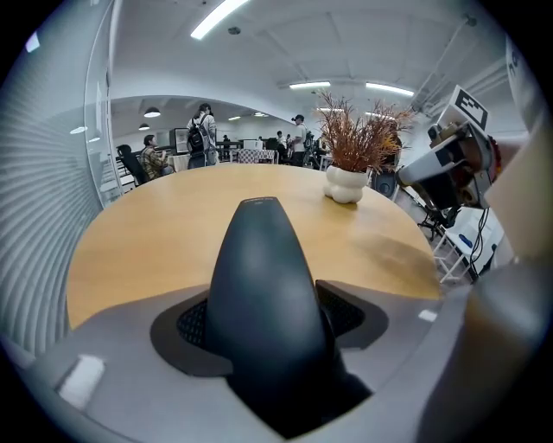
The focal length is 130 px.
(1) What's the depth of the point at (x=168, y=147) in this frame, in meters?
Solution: 1.872 m
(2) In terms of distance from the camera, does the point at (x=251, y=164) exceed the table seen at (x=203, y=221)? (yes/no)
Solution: Yes
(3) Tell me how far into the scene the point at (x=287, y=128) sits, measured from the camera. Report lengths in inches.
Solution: 182.9 in
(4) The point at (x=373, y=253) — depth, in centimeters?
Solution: 16.4 cm
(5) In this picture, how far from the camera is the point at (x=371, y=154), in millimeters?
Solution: 226 mm
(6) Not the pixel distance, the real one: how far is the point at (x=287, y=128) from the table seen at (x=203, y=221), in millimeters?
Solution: 5812 mm
